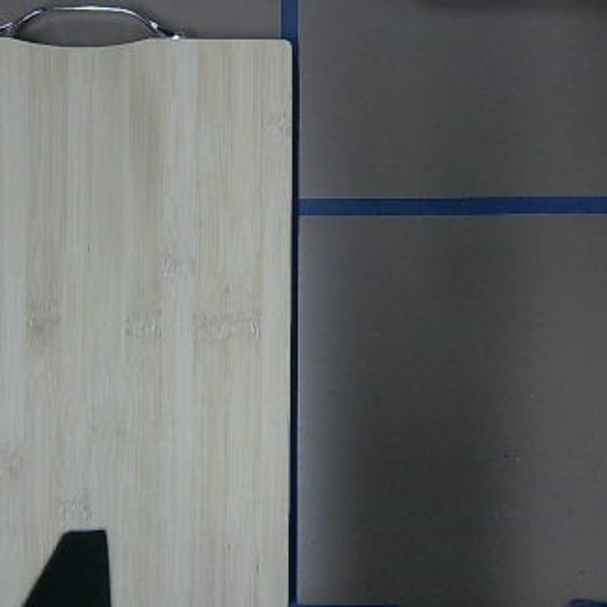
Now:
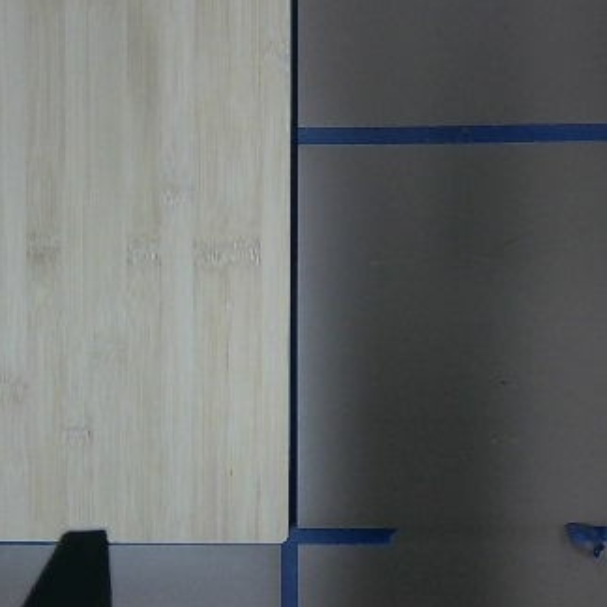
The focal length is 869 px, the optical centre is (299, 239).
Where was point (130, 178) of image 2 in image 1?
[130, 250]
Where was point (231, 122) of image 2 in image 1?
[232, 195]
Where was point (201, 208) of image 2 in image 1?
[201, 280]
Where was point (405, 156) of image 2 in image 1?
[405, 228]
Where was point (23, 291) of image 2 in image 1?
[22, 363]
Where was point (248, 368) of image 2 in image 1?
[247, 441]
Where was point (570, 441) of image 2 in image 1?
[573, 515]
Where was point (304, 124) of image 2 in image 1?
[305, 196]
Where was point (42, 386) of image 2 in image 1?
[39, 460]
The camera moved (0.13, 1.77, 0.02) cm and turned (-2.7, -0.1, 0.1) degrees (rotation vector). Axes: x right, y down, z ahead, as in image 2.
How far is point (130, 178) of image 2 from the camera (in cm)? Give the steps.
Same point in image 1: (130, 250)
Lens distortion: small
Corrected for the turn = (130, 250) rotated by (2.7, 0.1, -0.1) degrees = (131, 209)
Parallax in y = 209 − 178 = 31 px
Pixels from centre = 209 − 239 = -30 px
Depth = (focal length × move down − pixels from centre × move ahead) / parallax = (869 × 1.77 − (-30) × 0.02) / 31 = (1538.13 − (-0.6)) / 31 = 1538.73 / 31 = 49.6 cm
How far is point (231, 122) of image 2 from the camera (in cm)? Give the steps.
Same point in image 1: (232, 195)
Lens distortion: small
Corrected for the turn = (232, 195) rotated by (2.7, 0.1, -0.1) degrees = (233, 154)
Parallax in y = 154 − 122 = 32 px
Pixels from centre = 154 − 239 = -85 px
Depth = (focal length × move down − pixels from centre × move ahead) / parallax = (869 × 1.77 − (-85) × 0.02) / 32 = (1538.13 − (-1.7)) / 32 = 1539.83 / 32 = 48.1 cm
